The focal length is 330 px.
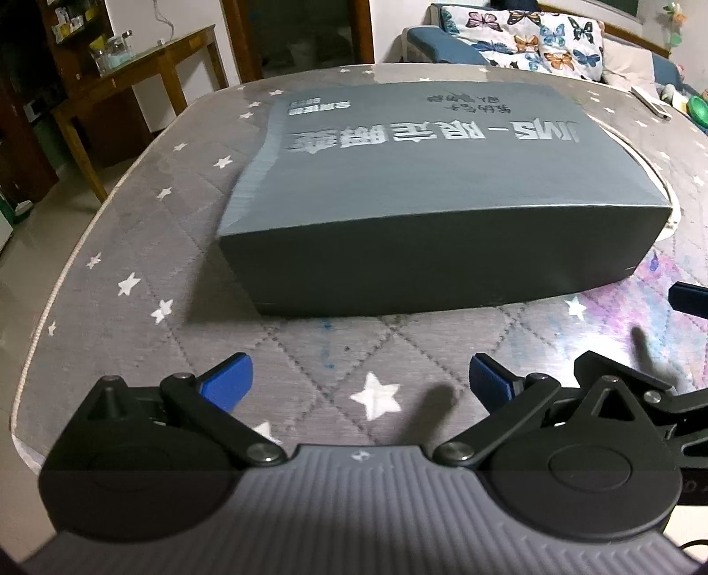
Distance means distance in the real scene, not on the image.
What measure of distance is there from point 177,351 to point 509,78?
632 millimetres

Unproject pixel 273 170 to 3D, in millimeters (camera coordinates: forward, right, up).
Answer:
(180, -50, 62)

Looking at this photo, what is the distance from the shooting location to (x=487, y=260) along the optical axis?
0.165 metres

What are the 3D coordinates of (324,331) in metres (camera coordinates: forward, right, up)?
(0.191, -0.021, -0.031)

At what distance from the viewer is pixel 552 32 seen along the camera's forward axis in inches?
51.56

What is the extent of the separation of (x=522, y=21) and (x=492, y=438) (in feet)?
7.074

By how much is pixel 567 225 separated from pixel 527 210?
0.030m

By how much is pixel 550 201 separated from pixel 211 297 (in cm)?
21.8

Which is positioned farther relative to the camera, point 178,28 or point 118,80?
point 178,28

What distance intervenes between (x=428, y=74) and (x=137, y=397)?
58.9 centimetres

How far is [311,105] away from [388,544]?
0.277 metres

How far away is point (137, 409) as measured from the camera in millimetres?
64

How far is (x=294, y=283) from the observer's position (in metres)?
0.174

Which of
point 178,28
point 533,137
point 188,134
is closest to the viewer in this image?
point 533,137

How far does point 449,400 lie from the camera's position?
158 mm

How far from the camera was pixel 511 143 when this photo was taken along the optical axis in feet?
0.595

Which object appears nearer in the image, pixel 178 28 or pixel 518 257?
pixel 518 257

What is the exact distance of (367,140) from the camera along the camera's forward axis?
0.194 metres

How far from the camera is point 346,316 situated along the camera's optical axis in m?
0.196

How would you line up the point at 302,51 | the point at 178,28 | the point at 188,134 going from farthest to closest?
the point at 302,51, the point at 178,28, the point at 188,134

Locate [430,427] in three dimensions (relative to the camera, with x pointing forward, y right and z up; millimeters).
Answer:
(150, 35, -74)

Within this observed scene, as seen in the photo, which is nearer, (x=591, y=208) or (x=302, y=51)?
(x=591, y=208)

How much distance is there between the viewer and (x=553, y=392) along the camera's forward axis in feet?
0.263
